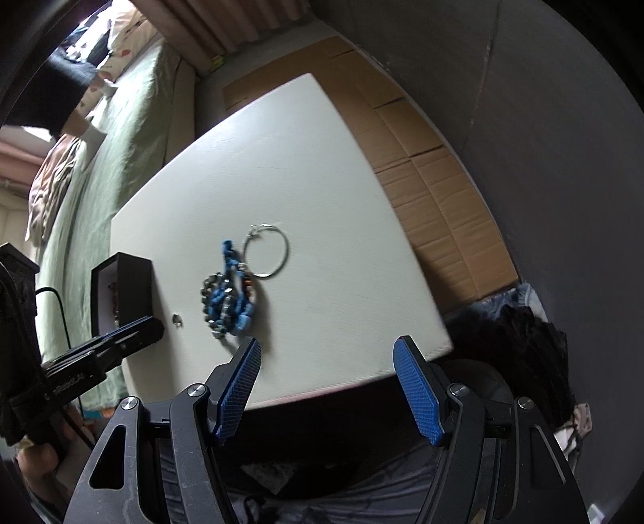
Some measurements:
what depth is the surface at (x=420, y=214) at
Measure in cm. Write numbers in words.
sixty-two centimetres
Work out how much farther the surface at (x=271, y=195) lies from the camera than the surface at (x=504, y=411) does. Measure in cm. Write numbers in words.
seventeen centimetres
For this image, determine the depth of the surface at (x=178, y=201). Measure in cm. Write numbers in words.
twenty-eight centimetres
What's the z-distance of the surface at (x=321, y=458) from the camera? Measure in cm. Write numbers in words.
fifty-four centimetres
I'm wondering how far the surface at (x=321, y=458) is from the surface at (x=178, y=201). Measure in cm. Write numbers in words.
sixty-seven centimetres
